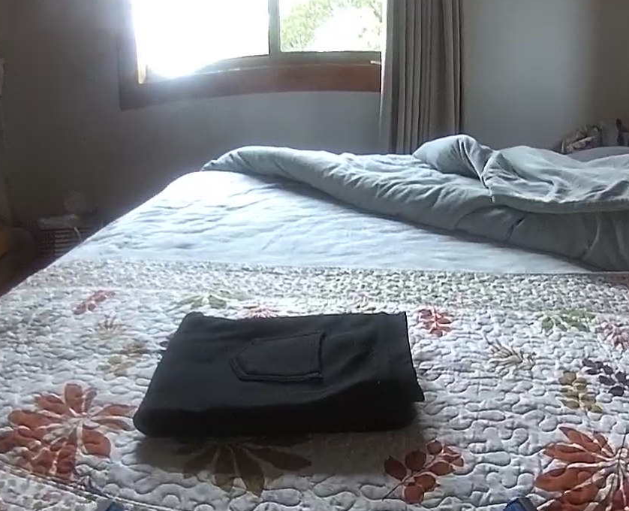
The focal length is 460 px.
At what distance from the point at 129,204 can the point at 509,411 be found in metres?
2.42

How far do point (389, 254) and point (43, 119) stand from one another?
2363 mm

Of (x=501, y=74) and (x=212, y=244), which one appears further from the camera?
(x=501, y=74)

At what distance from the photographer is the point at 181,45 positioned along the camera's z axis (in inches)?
90.11

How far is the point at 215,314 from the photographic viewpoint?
0.73 metres

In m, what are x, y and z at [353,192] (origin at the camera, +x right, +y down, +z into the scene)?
(0.114, -0.194, 1.382)

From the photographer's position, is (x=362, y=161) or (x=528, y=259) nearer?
(x=528, y=259)

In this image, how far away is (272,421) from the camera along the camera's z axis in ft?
1.45

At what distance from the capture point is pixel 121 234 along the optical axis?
1.20m

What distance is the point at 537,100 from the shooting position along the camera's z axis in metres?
2.01

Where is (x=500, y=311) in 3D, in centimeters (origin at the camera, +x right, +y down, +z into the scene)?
(31.4, 8.3, 73.4)

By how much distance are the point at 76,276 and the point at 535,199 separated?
106.2 centimetres

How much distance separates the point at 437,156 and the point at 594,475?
1.26m

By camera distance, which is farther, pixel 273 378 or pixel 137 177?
pixel 137 177

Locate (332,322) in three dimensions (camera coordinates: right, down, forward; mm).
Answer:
(22, 83, 574)

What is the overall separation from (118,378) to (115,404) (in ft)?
0.20

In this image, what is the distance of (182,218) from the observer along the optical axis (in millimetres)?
1308

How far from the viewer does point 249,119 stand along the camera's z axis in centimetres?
228.0

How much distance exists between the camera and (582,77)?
76.79 inches

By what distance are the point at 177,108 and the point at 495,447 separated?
2311mm

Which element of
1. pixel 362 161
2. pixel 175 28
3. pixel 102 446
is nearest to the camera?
pixel 102 446

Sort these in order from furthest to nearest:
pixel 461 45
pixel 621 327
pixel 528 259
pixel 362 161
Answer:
pixel 461 45
pixel 362 161
pixel 528 259
pixel 621 327

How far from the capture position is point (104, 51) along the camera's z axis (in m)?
2.21
